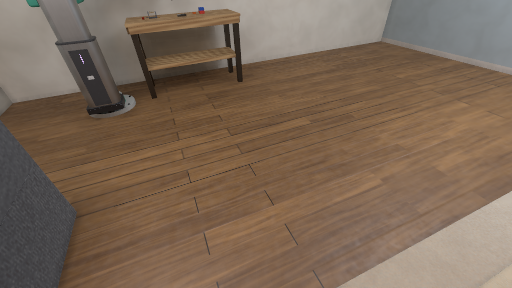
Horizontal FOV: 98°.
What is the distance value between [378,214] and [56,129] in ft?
9.451

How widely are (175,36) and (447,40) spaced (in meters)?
4.036

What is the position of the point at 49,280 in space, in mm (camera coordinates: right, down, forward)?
(-944, 624, 1031)

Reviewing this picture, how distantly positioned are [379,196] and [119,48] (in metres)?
3.279

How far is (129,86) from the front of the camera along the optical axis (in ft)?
9.966

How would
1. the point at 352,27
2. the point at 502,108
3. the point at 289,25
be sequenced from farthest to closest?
the point at 352,27, the point at 289,25, the point at 502,108

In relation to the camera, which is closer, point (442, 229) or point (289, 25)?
point (442, 229)

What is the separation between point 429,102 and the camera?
2398 mm

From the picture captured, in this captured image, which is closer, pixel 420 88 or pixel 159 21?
pixel 159 21

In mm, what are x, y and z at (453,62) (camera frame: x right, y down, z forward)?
(2940, -1213, 3357)

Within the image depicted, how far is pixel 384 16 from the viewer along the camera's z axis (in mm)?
4189

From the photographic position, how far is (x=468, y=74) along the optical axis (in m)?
2.972

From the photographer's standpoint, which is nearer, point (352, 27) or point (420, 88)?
point (420, 88)

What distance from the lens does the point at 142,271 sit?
3.662 feet

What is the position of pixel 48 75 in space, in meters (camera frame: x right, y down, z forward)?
(-2.510, -0.829, 2.728)

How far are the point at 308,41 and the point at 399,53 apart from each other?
1.537 metres

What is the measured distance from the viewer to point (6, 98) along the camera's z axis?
104.46 inches

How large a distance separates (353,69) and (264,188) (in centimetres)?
260.4

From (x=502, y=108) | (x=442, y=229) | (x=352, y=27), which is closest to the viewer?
(x=442, y=229)

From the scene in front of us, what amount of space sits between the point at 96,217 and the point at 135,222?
262mm

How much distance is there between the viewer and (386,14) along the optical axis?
4.182m

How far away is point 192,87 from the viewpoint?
293.8 centimetres

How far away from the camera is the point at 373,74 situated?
3.085m
